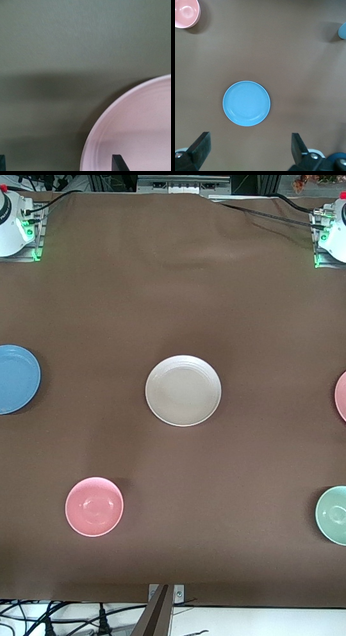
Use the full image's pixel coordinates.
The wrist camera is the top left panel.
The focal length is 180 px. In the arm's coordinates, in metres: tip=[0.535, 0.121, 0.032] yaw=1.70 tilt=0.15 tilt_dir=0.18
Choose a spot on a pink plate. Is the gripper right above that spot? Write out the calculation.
Pink plate: pixel (161, 135)
Where the gripper would land: (60, 139)
Error right in the picture ~ 0.113 m
Error up in the picture ~ 0.001 m
Picture right, in the arm's axes = (cos(yaw), sin(yaw)) = (cos(1.70), sin(1.70)) = (-0.129, 0.992)
Picture up, in the arm's axes = (-sin(yaw), cos(yaw)) = (-0.992, -0.129)
Move = error right * picture right + error up * picture up = 0.113 * (-0.129, 0.992) + 0.001 * (-0.992, -0.129) = (-0.016, 0.112) m
New position = tip + move = (0.535, 0.121) + (-0.016, 0.112) = (0.519, 0.233) m
Length of the move = sqrt((-0.016)**2 + 0.112**2) = 0.113 m
Lined up (within 0.02 m)? 0.113 >= 0.02, so no
